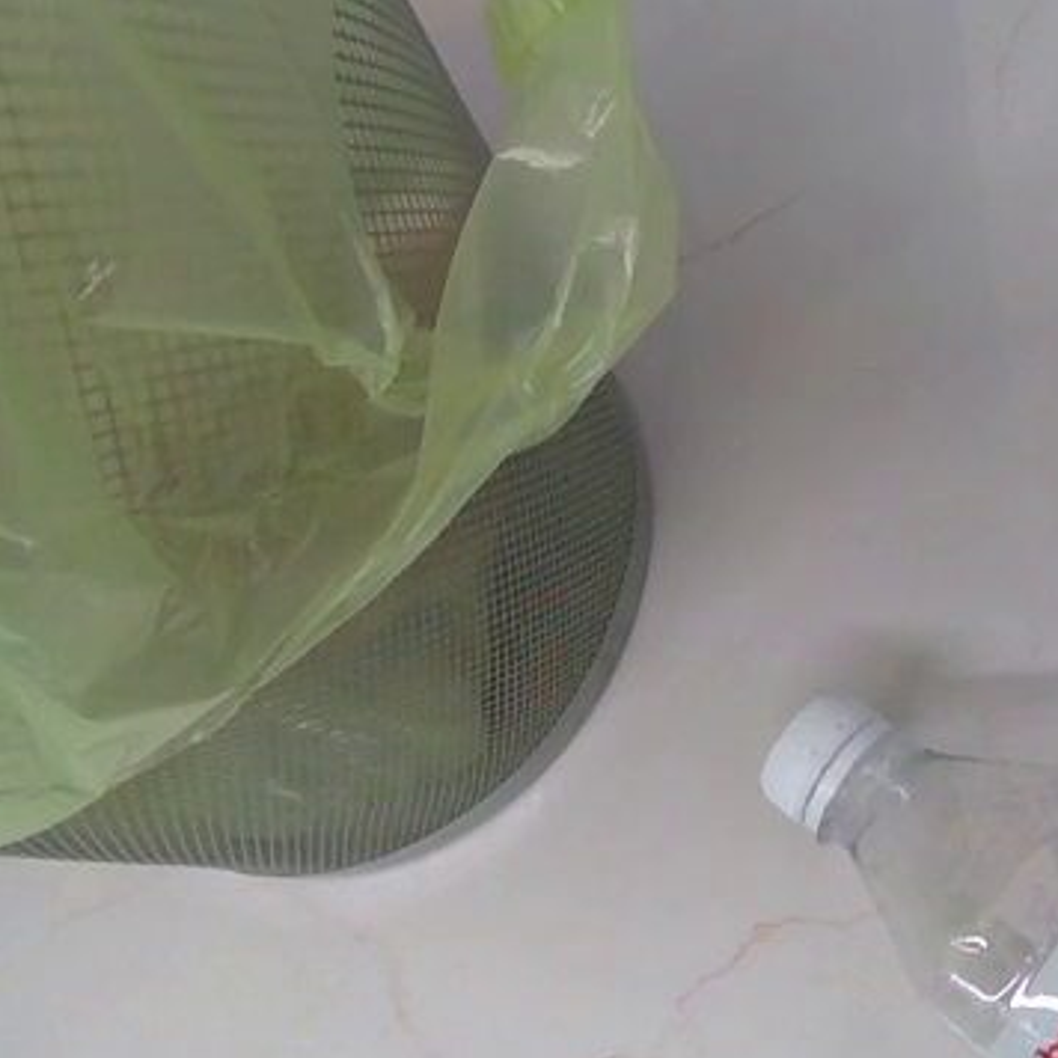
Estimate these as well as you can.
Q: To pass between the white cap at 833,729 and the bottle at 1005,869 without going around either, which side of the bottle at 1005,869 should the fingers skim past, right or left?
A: left
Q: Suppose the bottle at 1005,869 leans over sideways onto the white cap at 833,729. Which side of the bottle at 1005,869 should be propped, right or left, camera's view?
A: left
